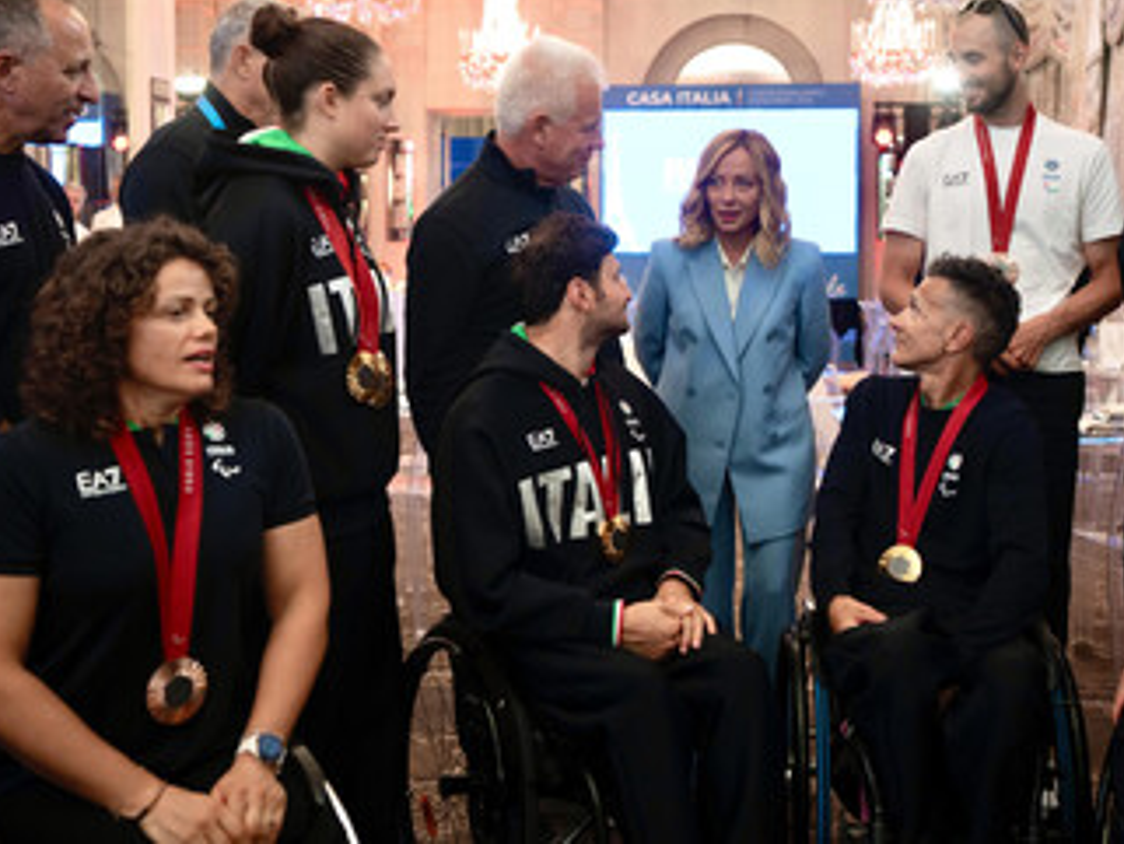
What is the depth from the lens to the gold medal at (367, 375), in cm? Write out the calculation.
Edge pixels: (369, 350), (369, 406)
True size across the view ≈ 10.2 cm
Size in pixels = 406 - 350 = 56 px
Focal length ≈ 1360 px
Depth = focal length × true size / size in pixels = 1360 × 10.2 / 56 = 247.7 cm
